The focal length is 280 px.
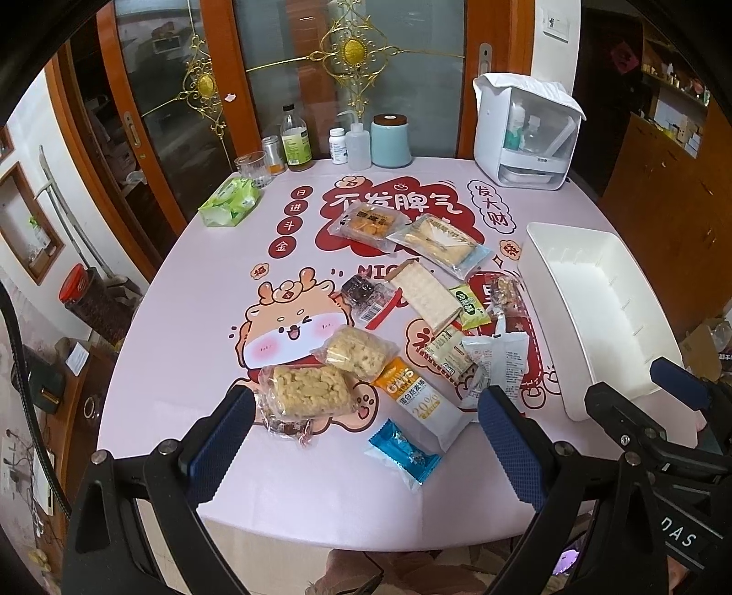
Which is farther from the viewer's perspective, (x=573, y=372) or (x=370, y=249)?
(x=370, y=249)

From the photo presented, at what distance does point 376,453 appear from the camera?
300 mm

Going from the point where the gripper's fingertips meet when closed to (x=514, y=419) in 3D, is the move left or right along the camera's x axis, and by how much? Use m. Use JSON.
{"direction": "right", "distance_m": 0.054}

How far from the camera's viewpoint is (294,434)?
1.009 ft

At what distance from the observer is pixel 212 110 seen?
636 millimetres

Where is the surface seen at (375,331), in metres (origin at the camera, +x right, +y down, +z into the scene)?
(0.017, 0.029, 0.402)

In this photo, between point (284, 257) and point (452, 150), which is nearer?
point (284, 257)

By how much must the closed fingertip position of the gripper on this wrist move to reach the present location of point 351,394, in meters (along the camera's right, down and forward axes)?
(-0.016, 0.072, 0.219)

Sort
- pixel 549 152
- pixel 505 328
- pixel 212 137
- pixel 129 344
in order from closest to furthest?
pixel 505 328
pixel 129 344
pixel 549 152
pixel 212 137

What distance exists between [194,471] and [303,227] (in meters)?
0.548

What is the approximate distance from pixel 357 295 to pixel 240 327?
0.633 feet

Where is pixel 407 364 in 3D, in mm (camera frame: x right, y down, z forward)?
(58, 72, 369)

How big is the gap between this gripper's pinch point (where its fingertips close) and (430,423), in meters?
0.208

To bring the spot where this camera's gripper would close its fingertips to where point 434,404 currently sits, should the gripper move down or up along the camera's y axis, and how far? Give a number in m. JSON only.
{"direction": "down", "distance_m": 0.076}

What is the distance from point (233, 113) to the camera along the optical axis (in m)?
0.621

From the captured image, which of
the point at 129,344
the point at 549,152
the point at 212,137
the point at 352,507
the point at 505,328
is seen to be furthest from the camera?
the point at 212,137

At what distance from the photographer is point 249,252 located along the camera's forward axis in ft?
1.723

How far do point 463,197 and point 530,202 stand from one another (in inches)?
7.46

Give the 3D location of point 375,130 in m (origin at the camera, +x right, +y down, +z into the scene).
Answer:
(0.031, -0.465, 0.620)

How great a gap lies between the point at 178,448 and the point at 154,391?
41.5 cm

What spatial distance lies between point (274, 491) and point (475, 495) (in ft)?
0.779

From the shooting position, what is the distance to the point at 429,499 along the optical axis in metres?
0.263

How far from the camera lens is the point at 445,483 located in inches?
10.73

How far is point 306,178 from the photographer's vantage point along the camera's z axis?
0.694 m

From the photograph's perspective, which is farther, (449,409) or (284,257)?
(284,257)

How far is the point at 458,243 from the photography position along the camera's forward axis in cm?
46.2

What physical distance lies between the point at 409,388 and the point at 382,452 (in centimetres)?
8.3
